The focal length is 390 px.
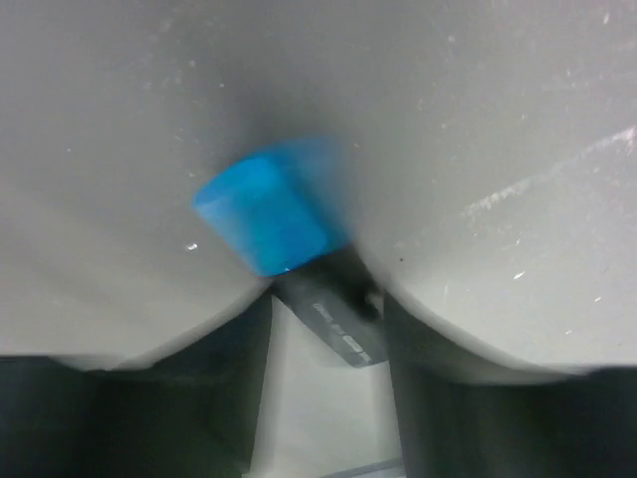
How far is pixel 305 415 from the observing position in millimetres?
226

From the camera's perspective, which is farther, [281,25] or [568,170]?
[568,170]

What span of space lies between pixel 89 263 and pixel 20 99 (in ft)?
0.198

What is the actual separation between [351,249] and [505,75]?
0.069 metres

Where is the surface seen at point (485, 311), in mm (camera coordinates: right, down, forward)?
(66, 29, 159)

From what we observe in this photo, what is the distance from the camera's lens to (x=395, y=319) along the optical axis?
11.8cm

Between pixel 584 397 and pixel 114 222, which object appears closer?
pixel 584 397

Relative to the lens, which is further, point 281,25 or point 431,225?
point 431,225

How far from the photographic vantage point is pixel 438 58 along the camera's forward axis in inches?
3.62

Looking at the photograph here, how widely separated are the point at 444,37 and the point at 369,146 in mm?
32

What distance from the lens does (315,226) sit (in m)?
0.111

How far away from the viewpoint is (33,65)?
0.302ft

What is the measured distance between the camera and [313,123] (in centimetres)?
10.3

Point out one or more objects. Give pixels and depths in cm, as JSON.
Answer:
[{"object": "blue-black highlighter", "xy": [274, 208], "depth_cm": 10.4}]

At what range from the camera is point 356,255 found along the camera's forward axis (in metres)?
0.136

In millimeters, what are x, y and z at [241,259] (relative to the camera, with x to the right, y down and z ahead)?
(-29, 7, 137)

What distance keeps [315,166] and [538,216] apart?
2.95 inches

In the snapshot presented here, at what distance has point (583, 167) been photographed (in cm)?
11.3
